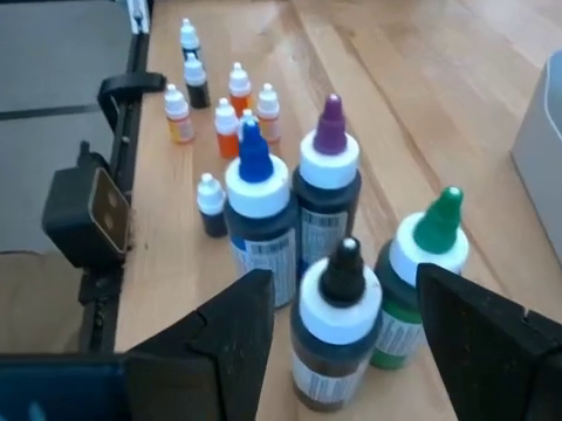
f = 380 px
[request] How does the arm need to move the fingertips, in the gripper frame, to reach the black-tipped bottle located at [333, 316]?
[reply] Left 0.3 centimeters, down 1.8 centimeters, forward 0.5 centimeters.
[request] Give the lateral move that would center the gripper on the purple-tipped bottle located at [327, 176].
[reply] Left 0.3 centimeters.
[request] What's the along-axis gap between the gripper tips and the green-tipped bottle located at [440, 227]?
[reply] 2.6 centimeters.
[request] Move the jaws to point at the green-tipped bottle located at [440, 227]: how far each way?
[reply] Right 3.5 centimeters, up 0.4 centimeters.
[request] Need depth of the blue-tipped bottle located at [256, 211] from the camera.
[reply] 16.1 centimeters.
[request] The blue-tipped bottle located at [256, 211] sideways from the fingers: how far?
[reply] Left 3.3 centimeters.
